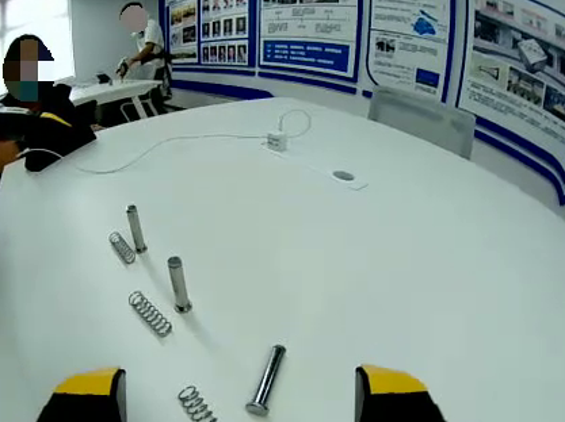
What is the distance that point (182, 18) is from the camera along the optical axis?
131.71 inches

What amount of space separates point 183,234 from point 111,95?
2076 mm

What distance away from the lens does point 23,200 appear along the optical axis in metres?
0.370

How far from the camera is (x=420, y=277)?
30.5cm

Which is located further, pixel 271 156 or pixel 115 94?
pixel 115 94

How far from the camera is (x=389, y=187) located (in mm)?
509

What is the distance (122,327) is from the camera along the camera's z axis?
0.206 metres

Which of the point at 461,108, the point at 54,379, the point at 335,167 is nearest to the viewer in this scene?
the point at 54,379

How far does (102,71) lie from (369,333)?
488.2 cm

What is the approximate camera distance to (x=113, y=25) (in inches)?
125.89

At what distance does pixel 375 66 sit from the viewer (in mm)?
1975

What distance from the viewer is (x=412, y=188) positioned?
523 mm

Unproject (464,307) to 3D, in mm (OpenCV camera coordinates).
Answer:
(213, 103, 268)

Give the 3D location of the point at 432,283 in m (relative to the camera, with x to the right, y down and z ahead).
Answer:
(0.181, 0.080, 0.299)

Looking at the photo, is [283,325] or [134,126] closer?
[283,325]

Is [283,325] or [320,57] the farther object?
[320,57]

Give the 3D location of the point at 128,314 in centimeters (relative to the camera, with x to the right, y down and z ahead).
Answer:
(-13.9, 9.3, 21.9)

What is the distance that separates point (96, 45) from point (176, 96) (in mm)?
1656

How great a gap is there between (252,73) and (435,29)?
2022mm

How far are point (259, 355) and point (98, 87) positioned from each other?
9.948ft

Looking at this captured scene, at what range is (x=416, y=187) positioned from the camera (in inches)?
20.83

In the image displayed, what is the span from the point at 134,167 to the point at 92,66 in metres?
4.387

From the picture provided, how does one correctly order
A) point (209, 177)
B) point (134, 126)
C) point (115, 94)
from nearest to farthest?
point (209, 177) < point (134, 126) < point (115, 94)
